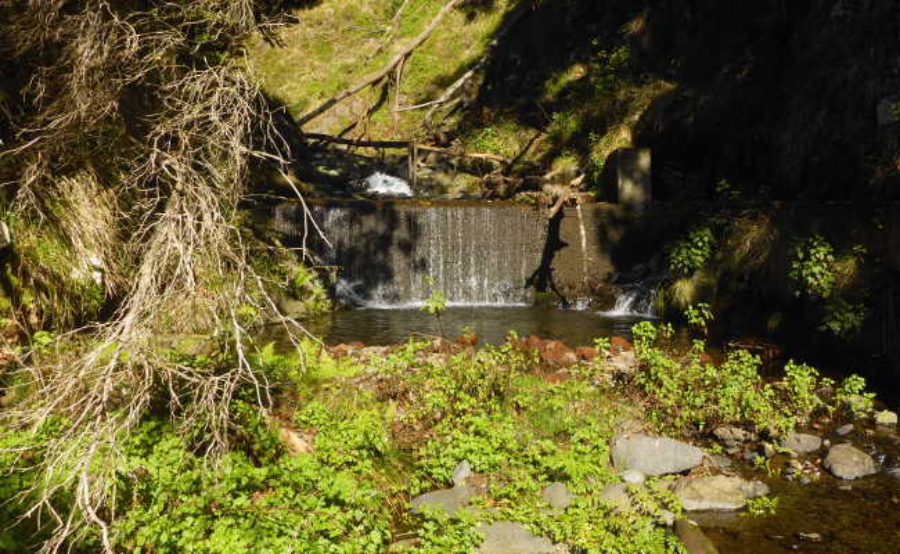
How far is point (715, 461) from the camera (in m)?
5.008
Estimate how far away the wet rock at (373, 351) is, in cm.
733.2
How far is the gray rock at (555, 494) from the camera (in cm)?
428.9
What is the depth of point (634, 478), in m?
4.559
